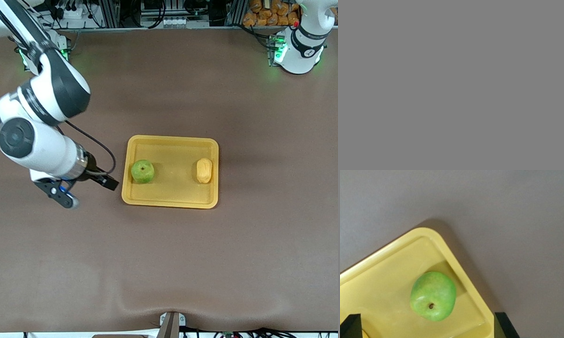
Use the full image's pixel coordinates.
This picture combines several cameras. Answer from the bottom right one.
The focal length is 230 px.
Euclidean distance to the apple at <433, 295> from fingertips: 19.7 centimetres.
